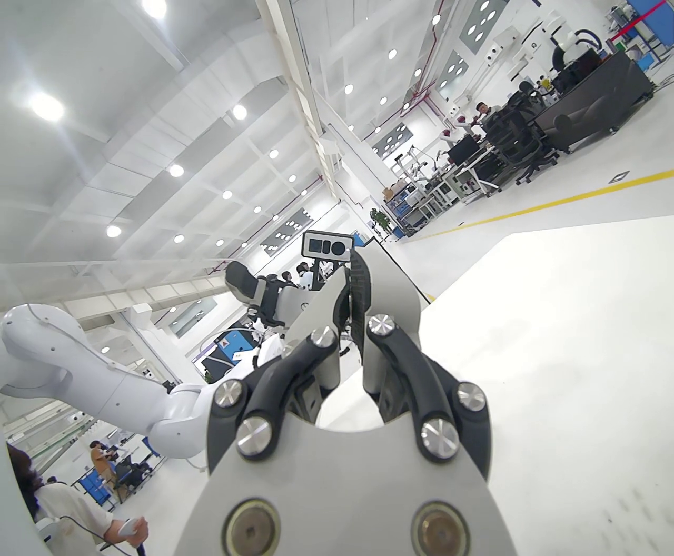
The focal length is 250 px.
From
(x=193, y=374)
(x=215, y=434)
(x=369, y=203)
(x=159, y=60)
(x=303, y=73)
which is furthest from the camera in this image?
(x=369, y=203)

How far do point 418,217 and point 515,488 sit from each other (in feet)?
20.499

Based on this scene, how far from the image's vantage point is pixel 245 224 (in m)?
6.493

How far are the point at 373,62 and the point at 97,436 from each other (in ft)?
31.220

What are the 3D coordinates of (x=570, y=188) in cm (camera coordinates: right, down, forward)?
(220.4, -71.1, 226.1)

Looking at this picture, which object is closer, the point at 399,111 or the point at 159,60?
the point at 159,60

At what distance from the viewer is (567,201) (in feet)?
6.890

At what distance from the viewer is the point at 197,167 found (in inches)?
169.10

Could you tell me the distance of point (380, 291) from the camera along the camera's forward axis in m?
0.105

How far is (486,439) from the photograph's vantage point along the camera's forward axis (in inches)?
2.54

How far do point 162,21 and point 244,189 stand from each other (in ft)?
10.853

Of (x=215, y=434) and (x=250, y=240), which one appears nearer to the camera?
(x=215, y=434)

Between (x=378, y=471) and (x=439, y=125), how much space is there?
7506mm

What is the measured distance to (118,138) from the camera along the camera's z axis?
2.976 meters

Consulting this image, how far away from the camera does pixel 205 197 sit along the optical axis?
16.384ft

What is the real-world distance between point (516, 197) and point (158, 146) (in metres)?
4.871

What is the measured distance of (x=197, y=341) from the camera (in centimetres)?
608.0

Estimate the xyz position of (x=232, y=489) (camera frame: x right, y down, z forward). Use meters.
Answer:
(-0.023, 0.050, 0.052)

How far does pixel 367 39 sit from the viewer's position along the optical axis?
4263mm

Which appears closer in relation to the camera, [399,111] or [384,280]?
[384,280]

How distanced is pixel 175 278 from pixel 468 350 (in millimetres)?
6976

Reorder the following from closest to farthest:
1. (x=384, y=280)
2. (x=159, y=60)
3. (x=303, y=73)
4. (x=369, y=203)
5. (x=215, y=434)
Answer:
1. (x=215, y=434)
2. (x=384, y=280)
3. (x=159, y=60)
4. (x=303, y=73)
5. (x=369, y=203)

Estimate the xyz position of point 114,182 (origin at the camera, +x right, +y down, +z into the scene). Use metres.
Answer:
(-3.113, -1.131, 3.322)
